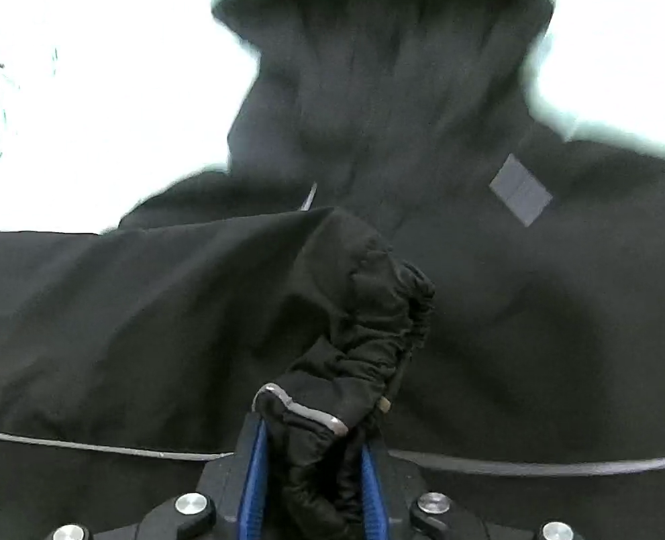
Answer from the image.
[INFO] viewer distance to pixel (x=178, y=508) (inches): 2.7
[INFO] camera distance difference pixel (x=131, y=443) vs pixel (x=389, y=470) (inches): 2.5
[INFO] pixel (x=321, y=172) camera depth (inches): 10.1
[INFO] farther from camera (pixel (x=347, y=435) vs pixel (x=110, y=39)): pixel (x=110, y=39)
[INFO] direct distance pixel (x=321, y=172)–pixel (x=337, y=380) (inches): 6.8
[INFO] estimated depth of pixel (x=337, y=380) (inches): 4.4
